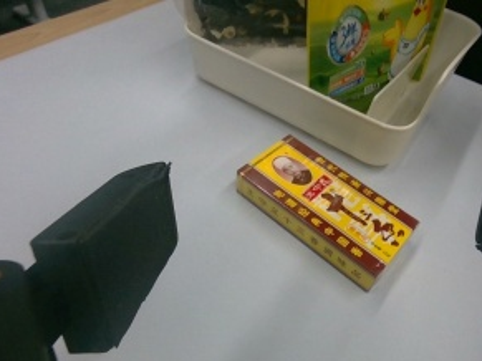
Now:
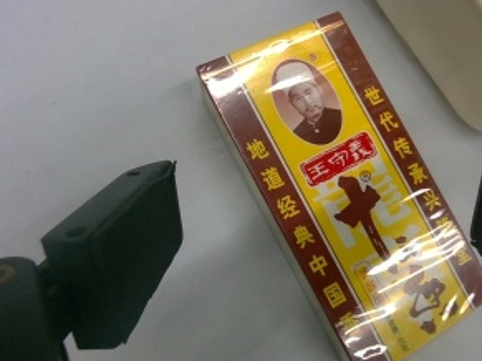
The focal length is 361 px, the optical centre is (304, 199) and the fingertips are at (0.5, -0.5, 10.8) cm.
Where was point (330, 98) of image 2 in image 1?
[301, 166]
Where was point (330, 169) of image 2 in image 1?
[315, 192]
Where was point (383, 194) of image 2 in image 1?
[344, 195]
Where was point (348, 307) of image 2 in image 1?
[351, 244]
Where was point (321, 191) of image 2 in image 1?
[315, 202]
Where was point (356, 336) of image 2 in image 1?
[361, 254]
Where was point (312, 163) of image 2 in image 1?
[306, 192]
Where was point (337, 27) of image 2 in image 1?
[291, 139]
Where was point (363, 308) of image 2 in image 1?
[359, 243]
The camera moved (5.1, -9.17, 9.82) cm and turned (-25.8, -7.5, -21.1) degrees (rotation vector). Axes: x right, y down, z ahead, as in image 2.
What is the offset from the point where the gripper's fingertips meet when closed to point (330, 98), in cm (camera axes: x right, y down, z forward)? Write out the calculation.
Same point in image 1: (301, 166)
Lens distortion: small
With the camera's turn undone = (301, 166) rotated by (25.8, 7.5, 21.1) degrees = (399, -4)
Disparity in y = -4 − 98 = -102 px
Pixels from centre = -4 − 199 = -203 px
Depth = (focal length × move down − pixels from centre × move ahead) ÷ disparity = (361 × (-9.17) − (-203) × 9.82) ÷ (-102) = (-3310.37 − (-1993.46)) ÷ (-102) = -1316.91 ÷ (-102) = 12.9 cm
Right of the camera = (x − centre x) × depth ÷ focal length = (330 − 304) × 12.9 ÷ 361 = 0.9 cm
Down from the camera = (y − centre y) × depth ÷ focal length = (98 − 199) × 12.9 ÷ 361 = -3.6 cm
From the fingertips = (right, down, depth) − fingertips = (0.9, -3.6, 12.9) − (0.5, -0.5, 10.8) = (0.4, -3.1, 2.1) cm
Between the fingers? no
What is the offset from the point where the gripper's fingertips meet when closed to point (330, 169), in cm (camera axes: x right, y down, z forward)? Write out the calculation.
Same point in image 1: (315, 192)
Lens distortion: small
With the camera's turn undone = (315, 192) rotated by (25.8, 7.5, 21.1) degrees = (401, 33)
Disparity in y = 33 − 169 = -136 px
Pixels from centre = 33 − 199 = -166 px
Depth = (focal length × move down − pixels from centre × move ahead) ÷ disparity = (361 × (-9.17) − (-166) × 9.82) ÷ (-136) = (-3310.37 − (-1630.12)) ÷ (-136) = -1680.25 ÷ (-136) = 12.4 cm
Right of the camera = (x − centre x) × depth ÷ focal length = (330 − 304) × 12.4 ÷ 361 = 0.9 cm
Down from the camera = (y − centre y) × depth ÷ focal length = (169 − 199) × 12.4 ÷ 361 = -1.0 cm
From the fingertips = (right, down, depth) − fingertips = (0.9, -1.0, 12.4) − (0.5, -0.5, 10.8) = (0.4, -0.5, 1.6) cm
Between the fingers? no
